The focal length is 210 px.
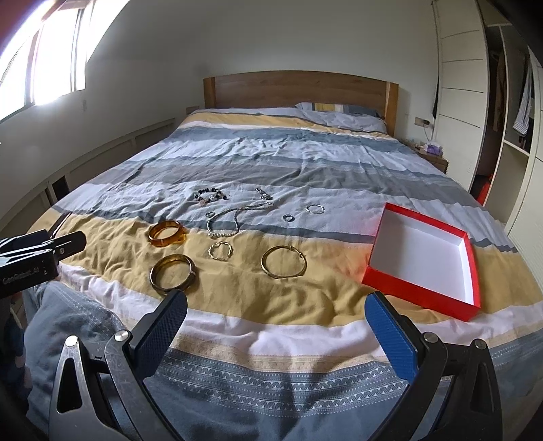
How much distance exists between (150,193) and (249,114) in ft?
3.998

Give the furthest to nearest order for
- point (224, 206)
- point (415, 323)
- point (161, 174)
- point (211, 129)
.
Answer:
point (211, 129) → point (161, 174) → point (224, 206) → point (415, 323)

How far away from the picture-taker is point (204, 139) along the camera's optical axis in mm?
1070

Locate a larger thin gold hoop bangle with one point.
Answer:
[283, 262]

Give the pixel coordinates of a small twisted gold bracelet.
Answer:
(221, 250)

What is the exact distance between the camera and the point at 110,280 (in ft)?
0.883

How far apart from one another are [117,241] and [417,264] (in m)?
0.575

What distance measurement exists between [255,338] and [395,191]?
0.511m

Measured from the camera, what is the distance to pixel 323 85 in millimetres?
1476

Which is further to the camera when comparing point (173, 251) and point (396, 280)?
point (173, 251)

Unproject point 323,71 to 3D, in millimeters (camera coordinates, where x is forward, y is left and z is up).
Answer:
(1406, -411, 1396)

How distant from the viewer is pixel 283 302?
0.258 m

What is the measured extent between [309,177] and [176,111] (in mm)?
2065

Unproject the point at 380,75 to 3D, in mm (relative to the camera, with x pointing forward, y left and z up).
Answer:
(1325, -947, 1418)

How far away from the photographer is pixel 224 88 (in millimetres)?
1619

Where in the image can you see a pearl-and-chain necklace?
(228, 222)

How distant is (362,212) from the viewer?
1.396 ft

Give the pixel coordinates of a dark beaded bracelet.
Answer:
(208,196)

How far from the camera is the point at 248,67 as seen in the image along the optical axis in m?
1.489

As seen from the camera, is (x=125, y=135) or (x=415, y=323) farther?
(x=125, y=135)

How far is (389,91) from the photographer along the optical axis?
135.4 cm
